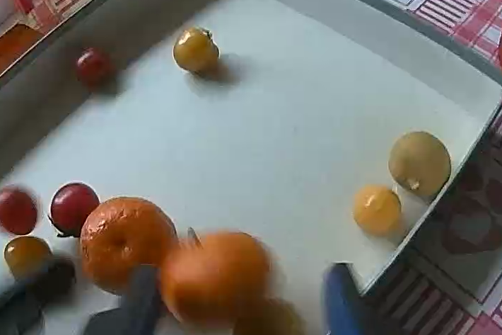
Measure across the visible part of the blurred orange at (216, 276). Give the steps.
Actual span ≈ 2.8 cm
Edges: (216, 231), (216, 327)
Span in pixels = 327 - 231 = 96 px
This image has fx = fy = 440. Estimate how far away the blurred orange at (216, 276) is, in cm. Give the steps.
Distance = focal length * actual span / span in pixels = 440 * 2.8 / 96 = 12.8 cm
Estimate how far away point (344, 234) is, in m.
0.177
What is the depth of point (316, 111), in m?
0.209
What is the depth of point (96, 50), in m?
0.232
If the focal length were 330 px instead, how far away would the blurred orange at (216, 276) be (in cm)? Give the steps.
Distance = focal length * actual span / span in pixels = 330 * 2.8 / 96 = 9.6 cm
